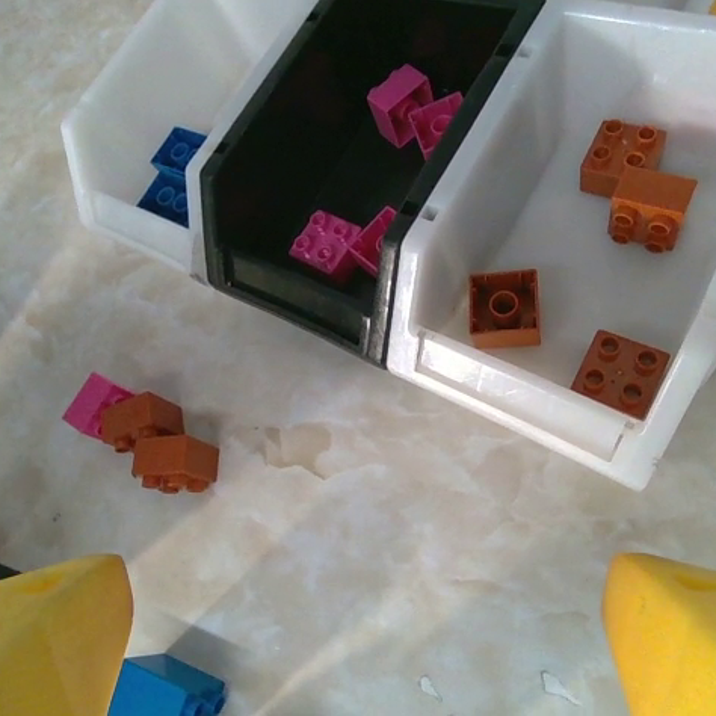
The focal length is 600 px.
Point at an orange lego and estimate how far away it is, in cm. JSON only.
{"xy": [624, 145], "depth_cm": 29.2}
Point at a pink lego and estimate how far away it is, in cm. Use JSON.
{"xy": [402, 92], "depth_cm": 33.6}
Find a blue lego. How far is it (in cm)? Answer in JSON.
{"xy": [157, 685], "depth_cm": 25.8}
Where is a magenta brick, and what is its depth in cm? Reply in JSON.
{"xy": [429, 120], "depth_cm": 33.6}
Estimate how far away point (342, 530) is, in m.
0.29
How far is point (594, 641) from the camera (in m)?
0.24
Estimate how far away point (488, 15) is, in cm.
28.4
